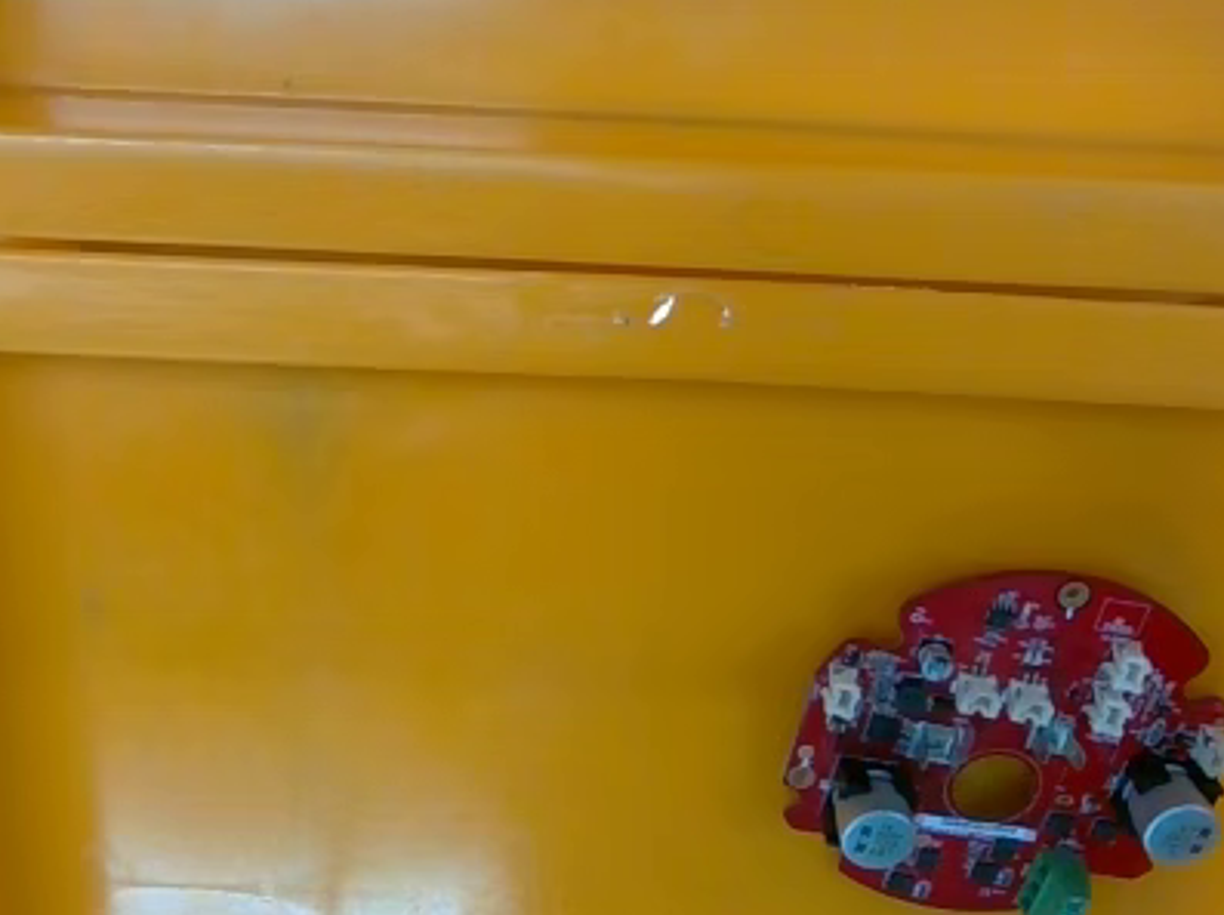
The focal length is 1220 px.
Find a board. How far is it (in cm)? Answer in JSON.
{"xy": [1006, 744], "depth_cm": 26.0}
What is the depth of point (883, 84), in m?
0.224
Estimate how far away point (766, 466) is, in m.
0.248
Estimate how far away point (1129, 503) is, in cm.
25.1
